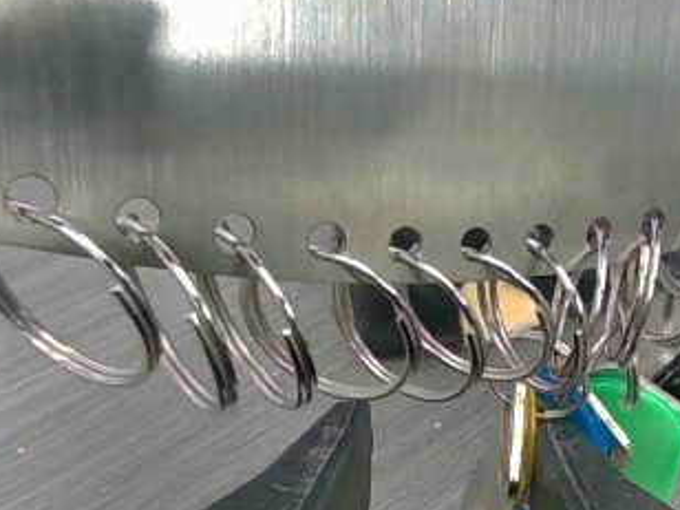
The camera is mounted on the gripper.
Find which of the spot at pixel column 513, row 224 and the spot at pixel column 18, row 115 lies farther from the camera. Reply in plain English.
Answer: The spot at pixel column 513, row 224 is further away.
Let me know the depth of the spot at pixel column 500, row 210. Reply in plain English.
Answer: About 105 mm.
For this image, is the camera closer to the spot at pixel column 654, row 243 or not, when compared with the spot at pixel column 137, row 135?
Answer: Nope.
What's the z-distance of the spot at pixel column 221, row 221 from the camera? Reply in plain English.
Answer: Close to 92 mm.
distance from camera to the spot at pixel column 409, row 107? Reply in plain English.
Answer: It's 98 mm away.
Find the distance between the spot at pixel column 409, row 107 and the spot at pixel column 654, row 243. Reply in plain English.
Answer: About 40 mm.
